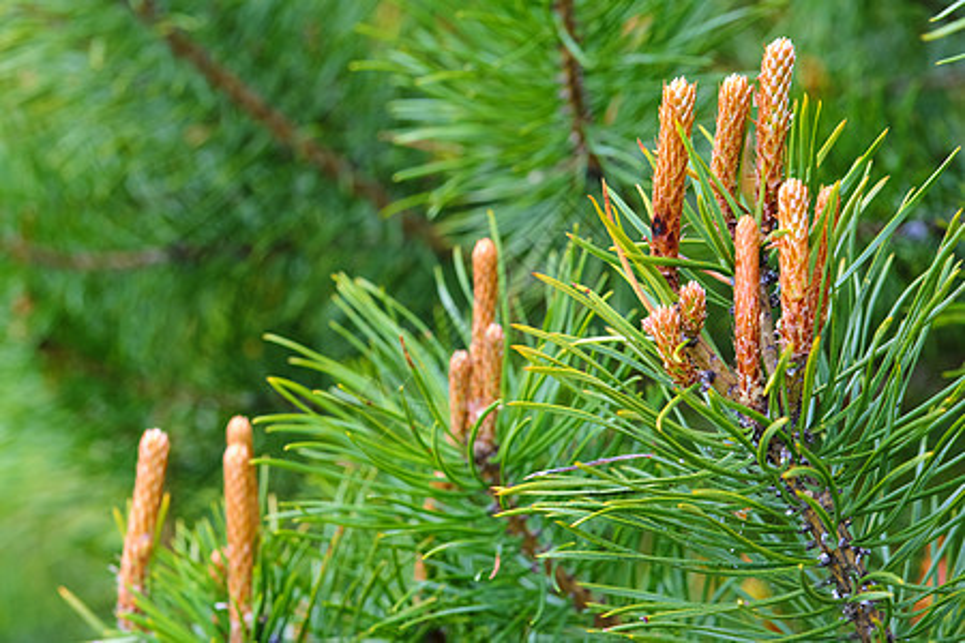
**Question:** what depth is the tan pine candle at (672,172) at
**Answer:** about 36.8 cm

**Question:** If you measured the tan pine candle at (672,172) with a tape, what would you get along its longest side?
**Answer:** about 5.2 cm

